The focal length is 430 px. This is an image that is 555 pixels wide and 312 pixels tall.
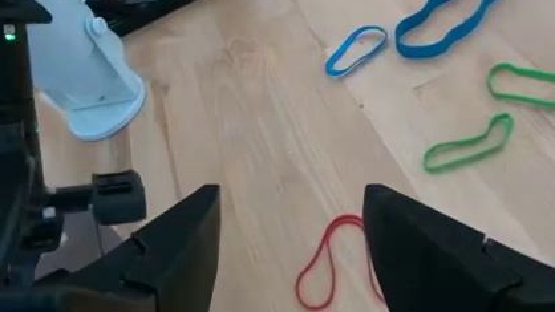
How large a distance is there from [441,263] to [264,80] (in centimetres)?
39.6

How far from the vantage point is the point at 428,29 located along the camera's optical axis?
425mm

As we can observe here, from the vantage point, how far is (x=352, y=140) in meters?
0.381

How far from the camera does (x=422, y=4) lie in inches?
17.59

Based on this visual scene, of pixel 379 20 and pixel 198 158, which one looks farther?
pixel 379 20

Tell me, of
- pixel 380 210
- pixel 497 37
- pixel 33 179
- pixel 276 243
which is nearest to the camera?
pixel 380 210

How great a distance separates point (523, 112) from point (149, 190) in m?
0.334

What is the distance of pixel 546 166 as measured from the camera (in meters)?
0.320

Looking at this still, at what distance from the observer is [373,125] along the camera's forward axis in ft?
1.257

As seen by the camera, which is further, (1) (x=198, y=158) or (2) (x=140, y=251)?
(1) (x=198, y=158)

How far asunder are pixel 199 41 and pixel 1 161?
344 millimetres

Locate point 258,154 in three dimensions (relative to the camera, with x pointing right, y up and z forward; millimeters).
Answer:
(-19, 2, 404)

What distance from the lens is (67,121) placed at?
505mm

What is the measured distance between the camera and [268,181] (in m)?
0.385

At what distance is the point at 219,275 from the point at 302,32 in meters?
0.278

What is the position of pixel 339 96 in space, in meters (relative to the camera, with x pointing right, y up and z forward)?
(0.058, 0.057, 0.414)

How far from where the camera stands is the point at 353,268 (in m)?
0.320

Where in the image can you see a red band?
(332, 233)
